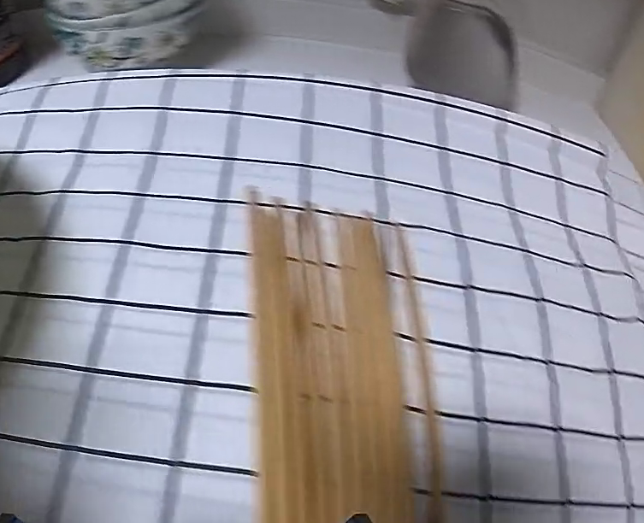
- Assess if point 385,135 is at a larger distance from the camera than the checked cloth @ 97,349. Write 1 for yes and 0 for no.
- 1
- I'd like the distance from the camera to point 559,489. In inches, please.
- About 8.8 inches.
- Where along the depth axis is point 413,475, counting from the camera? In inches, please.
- About 8.5 inches.
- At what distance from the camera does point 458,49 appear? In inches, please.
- About 14.7 inches.
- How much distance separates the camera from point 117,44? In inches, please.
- About 13.1 inches.
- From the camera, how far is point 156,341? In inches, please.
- About 9.2 inches.
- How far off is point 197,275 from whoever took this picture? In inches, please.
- About 10.3 inches.
